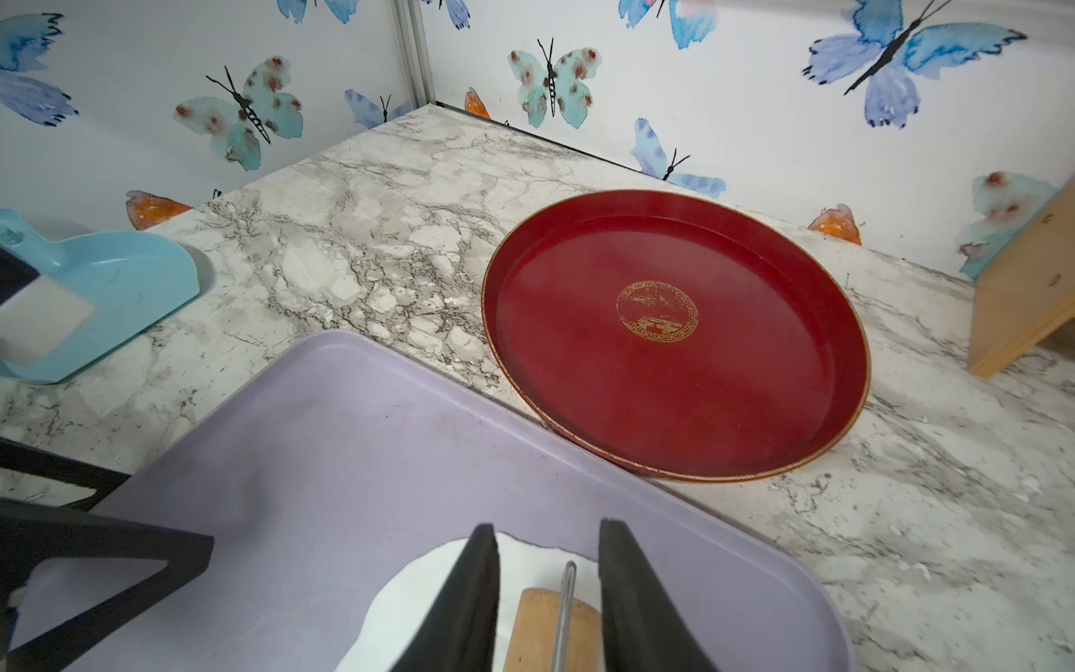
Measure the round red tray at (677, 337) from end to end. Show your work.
Actual span ≈ 28.6 cm
Endpoints: (483, 292), (868, 381)
Span in pixels = √((868 − 483)² + (381 − 292)²) = 395 px
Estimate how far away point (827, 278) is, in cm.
32.0
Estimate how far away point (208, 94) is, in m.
0.456
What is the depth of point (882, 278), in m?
0.370
